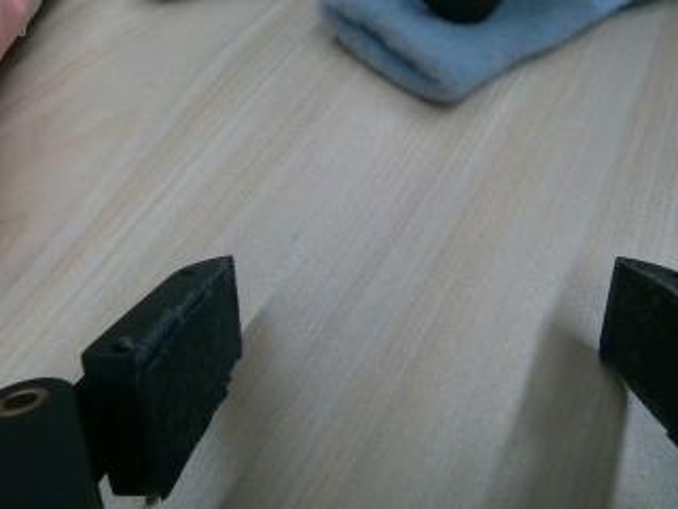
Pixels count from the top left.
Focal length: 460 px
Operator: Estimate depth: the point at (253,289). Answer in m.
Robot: It's about 0.113 m away.
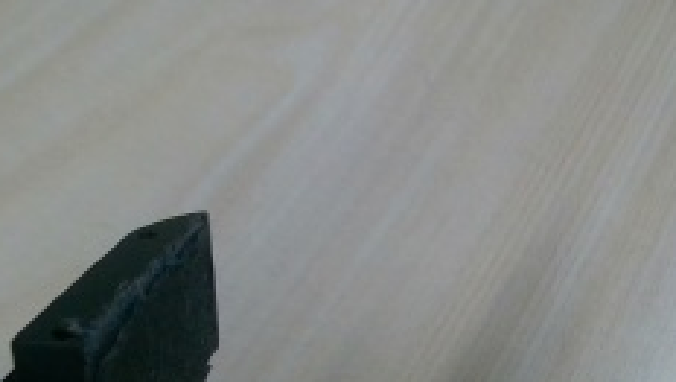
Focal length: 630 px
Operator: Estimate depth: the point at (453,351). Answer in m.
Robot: It's about 0.138 m away.
